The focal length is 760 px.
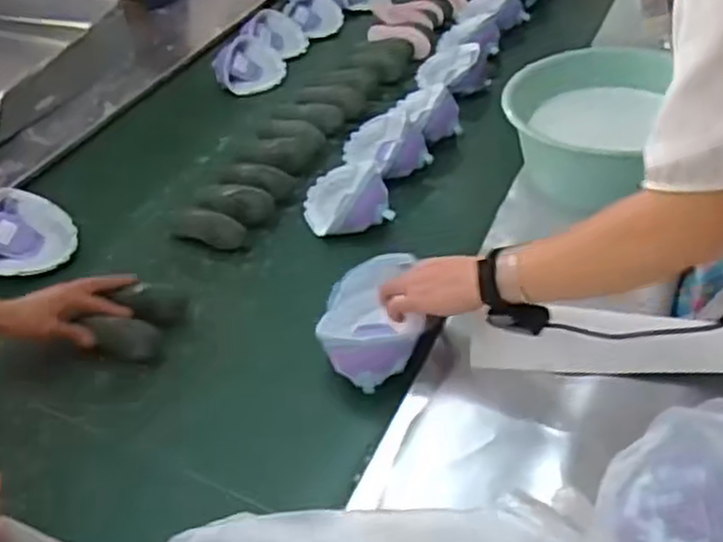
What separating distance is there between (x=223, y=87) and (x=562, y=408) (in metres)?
1.013

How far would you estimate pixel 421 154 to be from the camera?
4.019 feet

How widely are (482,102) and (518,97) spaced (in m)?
0.317

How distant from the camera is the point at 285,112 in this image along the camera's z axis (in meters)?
1.406

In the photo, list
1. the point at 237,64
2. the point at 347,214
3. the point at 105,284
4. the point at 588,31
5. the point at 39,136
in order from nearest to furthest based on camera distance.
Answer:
the point at 105,284
the point at 347,214
the point at 39,136
the point at 237,64
the point at 588,31

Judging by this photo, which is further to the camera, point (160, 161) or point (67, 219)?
point (160, 161)

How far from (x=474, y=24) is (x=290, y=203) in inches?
24.33

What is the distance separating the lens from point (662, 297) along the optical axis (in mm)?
930

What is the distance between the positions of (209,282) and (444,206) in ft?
1.251

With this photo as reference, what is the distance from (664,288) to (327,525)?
595 mm

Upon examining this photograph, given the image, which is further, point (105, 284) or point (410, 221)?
point (410, 221)

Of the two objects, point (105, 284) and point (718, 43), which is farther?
point (105, 284)

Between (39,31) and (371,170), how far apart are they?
2.852 feet

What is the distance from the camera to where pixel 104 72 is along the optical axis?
5.160ft

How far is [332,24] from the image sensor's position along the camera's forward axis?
1713 millimetres

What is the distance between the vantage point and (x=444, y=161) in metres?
1.275

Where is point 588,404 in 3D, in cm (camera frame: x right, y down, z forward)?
(24.0, 14.1, 80.3)

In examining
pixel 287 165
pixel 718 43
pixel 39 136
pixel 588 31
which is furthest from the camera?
pixel 588 31

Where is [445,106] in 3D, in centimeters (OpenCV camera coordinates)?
(14.4, -28.0, 129.0)

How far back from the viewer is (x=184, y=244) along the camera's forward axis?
1157 mm

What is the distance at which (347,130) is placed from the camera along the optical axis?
4.474 ft

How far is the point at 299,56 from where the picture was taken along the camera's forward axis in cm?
160.7

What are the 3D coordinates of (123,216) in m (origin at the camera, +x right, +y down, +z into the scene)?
(-0.375, -0.086, 1.191)
